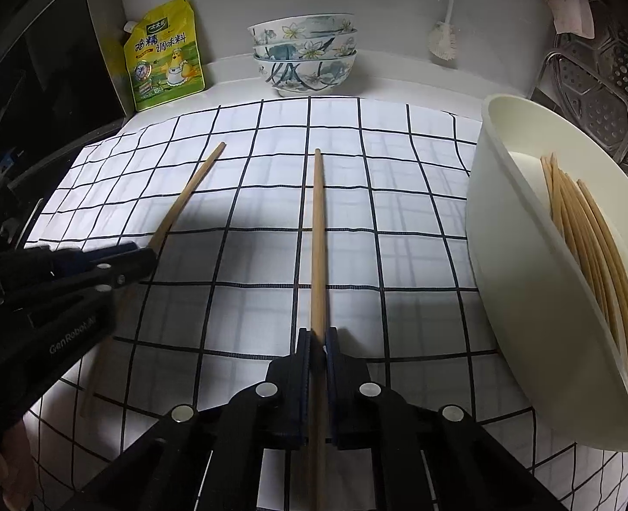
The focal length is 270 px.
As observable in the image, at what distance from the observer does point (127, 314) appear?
133mm

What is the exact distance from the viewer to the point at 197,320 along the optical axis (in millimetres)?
132

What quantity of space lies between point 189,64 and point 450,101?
38.4cm

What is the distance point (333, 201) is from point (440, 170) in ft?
0.337

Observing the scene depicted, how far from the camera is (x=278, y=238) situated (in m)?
0.161

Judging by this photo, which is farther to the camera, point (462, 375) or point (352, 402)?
point (462, 375)

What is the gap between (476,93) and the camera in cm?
32.2

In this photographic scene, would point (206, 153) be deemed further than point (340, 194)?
Yes

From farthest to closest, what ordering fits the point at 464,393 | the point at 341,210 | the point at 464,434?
the point at 341,210
the point at 464,393
the point at 464,434

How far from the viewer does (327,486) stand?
0.086m

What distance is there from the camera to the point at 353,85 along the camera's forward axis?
30.6 centimetres

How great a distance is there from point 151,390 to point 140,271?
0.225 feet

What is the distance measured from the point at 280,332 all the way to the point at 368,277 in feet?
0.187

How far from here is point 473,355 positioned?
0.387 ft

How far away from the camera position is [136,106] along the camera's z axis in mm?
313

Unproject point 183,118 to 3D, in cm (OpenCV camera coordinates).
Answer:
(-14.0, -15.2, 23.7)

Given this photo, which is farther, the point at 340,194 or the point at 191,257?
the point at 340,194

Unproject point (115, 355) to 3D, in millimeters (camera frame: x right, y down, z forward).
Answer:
(-120, 57, 118)

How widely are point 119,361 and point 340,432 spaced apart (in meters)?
0.135

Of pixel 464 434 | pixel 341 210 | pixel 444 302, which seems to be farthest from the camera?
pixel 341 210

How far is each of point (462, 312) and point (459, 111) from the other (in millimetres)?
300

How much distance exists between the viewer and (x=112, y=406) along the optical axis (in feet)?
0.330

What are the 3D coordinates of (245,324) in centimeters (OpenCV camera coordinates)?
(-3.6, 3.5, 13.1)
